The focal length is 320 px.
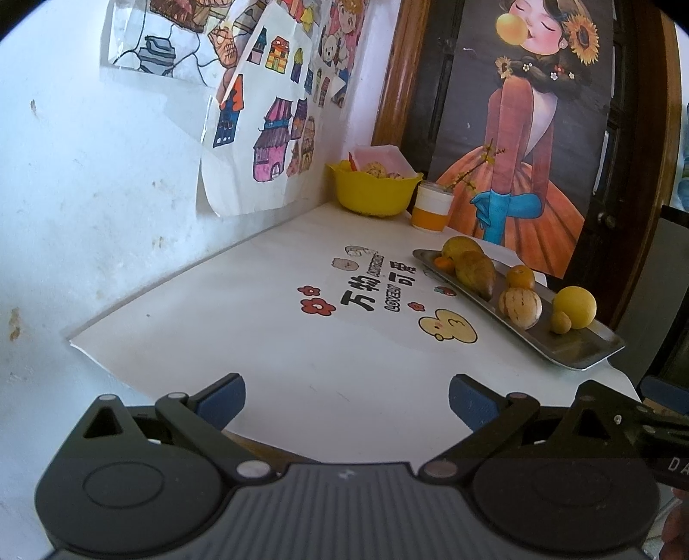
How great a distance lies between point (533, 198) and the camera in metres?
0.899

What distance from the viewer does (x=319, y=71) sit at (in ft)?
1.418

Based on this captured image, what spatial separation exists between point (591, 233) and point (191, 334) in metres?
1.235

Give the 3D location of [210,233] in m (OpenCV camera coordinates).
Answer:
(-0.144, -0.070, 0.314)

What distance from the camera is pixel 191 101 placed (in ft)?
0.685

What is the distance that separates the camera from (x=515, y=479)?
0.164ft

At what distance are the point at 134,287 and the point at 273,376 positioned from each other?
0.470 ft

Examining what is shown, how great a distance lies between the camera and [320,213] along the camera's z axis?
0.625 metres

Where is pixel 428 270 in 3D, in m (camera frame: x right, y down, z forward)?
(0.114, -0.040, 0.435)

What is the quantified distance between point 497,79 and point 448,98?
189mm

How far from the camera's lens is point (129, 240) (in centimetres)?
20.0

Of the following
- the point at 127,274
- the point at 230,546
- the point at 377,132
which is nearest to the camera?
the point at 230,546

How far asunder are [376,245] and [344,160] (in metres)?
0.347

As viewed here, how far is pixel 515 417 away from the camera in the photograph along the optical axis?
0.250ft

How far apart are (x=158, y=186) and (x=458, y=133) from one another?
0.941 meters

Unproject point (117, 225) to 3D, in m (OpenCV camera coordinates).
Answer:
(-0.165, -0.053, 0.182)

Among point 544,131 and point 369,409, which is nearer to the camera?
point 369,409

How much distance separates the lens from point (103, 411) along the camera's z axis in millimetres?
70

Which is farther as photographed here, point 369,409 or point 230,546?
point 369,409

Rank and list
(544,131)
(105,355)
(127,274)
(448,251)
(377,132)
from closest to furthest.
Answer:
(105,355) → (127,274) → (448,251) → (377,132) → (544,131)

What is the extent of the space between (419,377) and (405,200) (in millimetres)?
530

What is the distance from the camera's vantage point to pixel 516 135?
82.9 centimetres

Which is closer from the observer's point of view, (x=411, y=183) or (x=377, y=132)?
(x=411, y=183)
